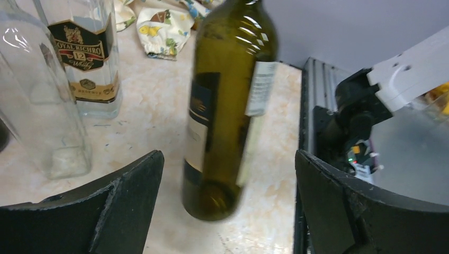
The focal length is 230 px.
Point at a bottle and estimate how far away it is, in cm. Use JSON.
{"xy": [236, 47], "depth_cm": 16.8}
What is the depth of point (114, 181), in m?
0.094
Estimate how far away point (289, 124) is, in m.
0.476
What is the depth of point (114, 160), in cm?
33.1
